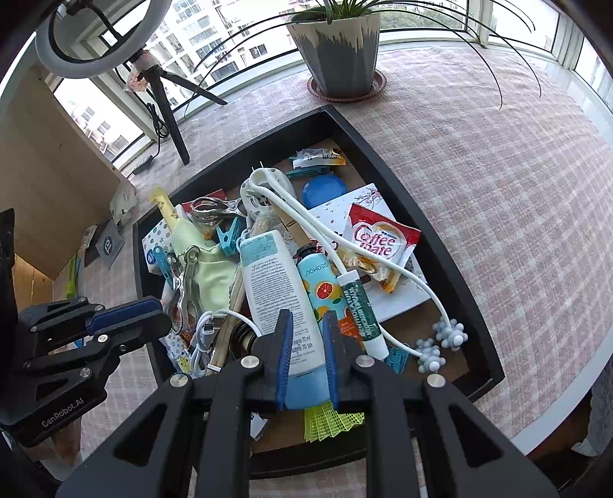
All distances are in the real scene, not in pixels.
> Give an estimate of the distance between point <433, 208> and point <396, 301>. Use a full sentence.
Measured in 3D, the distance from point <433, 208> to point <396, 301> is 4.8 inches.
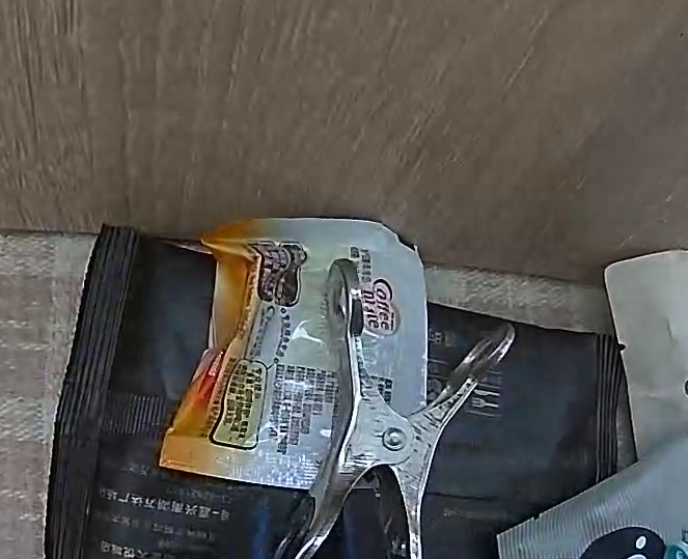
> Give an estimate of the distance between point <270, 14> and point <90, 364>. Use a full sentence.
Measured in 3D, the distance from point <270, 14> to point <90, 364> is 3.1 inches.
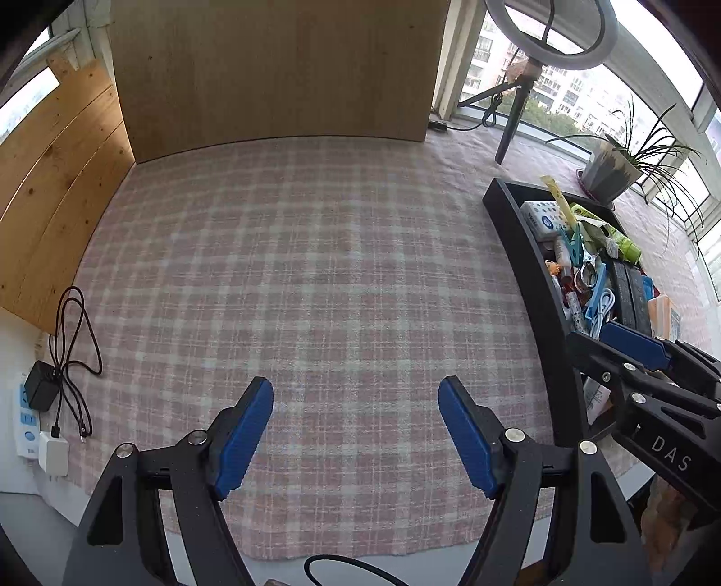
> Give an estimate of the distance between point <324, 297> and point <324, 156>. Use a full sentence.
Measured in 3D, the distance from point <324, 297> to point <324, 156> is 9.6 inches.
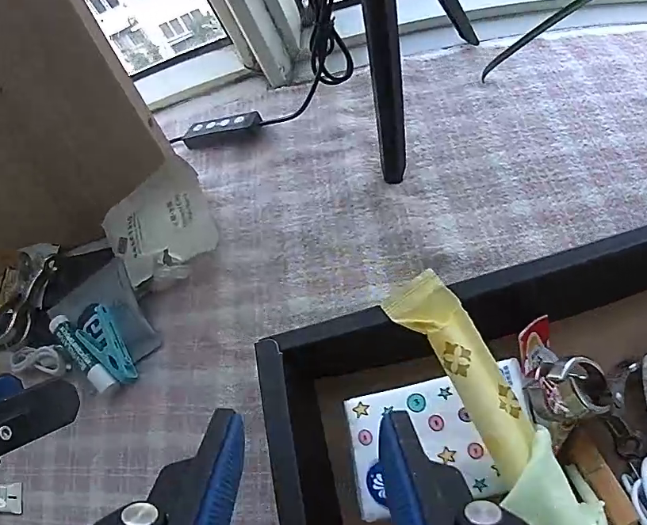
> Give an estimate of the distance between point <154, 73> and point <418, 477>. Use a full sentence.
Measured in 3D, the distance from point <154, 73> to point <418, 477> is 17.3 inches.
